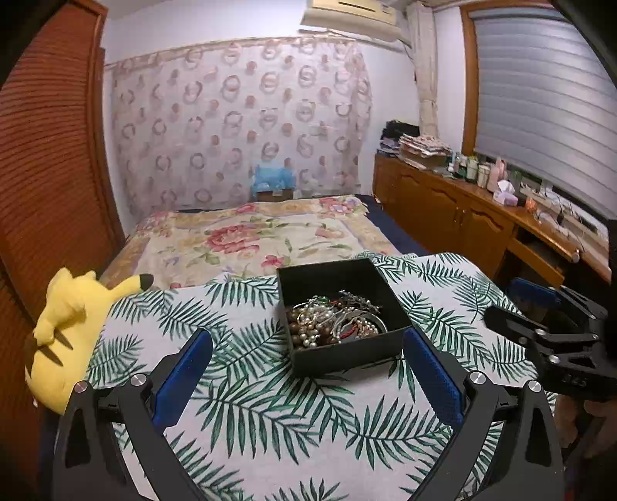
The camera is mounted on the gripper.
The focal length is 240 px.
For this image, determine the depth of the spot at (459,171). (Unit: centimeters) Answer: 144.5 centimeters
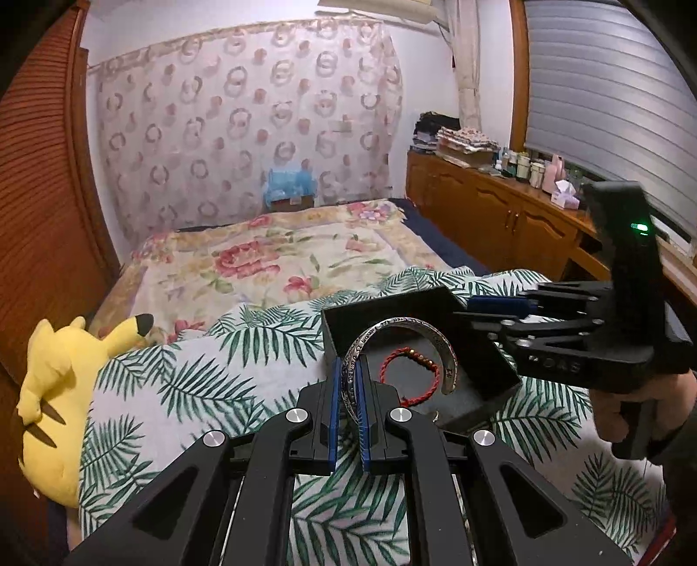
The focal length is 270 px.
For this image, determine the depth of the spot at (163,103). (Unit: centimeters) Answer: 112.5 centimeters
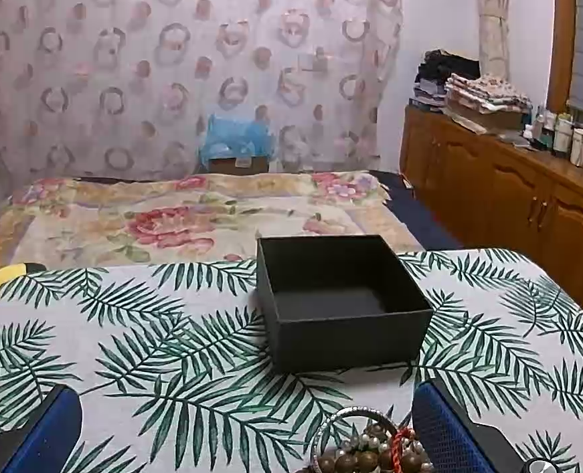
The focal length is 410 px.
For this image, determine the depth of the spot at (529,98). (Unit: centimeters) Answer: 171.0 centimeters
